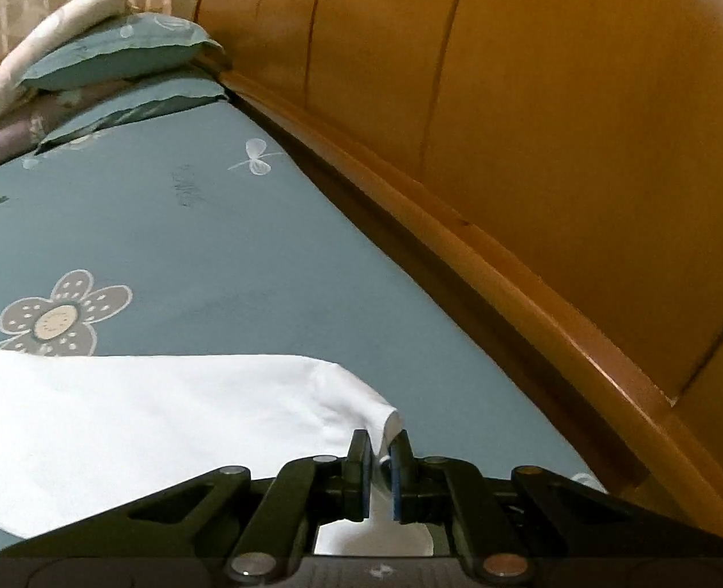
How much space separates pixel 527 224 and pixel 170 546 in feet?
0.854

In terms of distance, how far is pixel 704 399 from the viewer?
0.532ft

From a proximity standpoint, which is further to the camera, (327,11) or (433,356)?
(327,11)

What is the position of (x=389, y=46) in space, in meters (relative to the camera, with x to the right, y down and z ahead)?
(0.023, -0.229, 0.345)

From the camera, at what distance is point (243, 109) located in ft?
2.471

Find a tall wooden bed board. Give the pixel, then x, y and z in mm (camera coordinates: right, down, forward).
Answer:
[568, 176], at (121, -73, 226)

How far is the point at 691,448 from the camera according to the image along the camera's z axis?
0.522 ft

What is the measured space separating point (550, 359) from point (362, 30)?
360mm

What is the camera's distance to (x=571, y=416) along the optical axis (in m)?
0.242

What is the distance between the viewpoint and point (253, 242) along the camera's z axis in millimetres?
393

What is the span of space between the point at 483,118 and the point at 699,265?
0.573 ft

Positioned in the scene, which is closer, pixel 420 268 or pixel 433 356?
pixel 433 356

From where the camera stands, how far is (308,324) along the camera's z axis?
31.2 centimetres

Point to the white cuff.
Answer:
(378, 412)

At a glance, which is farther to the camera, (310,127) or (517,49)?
(310,127)

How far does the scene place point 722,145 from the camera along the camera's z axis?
141mm

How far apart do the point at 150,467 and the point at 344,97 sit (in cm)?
39.3

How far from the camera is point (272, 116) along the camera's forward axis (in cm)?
56.0

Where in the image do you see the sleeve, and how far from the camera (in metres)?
(109, 406), 0.238 metres

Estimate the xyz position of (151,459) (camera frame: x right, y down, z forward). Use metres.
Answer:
(-0.119, 0.088, 0.204)
